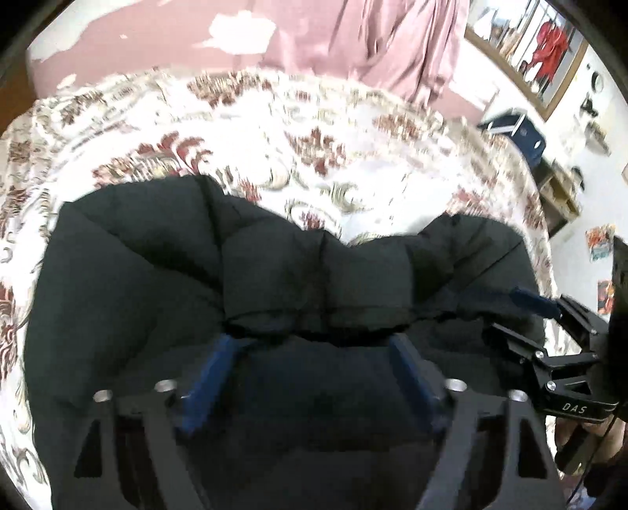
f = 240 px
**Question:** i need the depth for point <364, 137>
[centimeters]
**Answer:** Estimated at 46.9 centimeters.

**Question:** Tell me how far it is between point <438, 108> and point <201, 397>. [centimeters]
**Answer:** Roughly 119.8 centimeters in a straight line.

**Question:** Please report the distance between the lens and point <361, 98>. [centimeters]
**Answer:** Roughly 54.5 centimeters.

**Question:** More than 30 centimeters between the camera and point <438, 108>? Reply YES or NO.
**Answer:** YES

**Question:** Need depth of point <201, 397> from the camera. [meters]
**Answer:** Estimated at 0.068 meters.

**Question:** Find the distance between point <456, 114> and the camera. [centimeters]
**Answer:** About 78.9 centimeters from the camera.

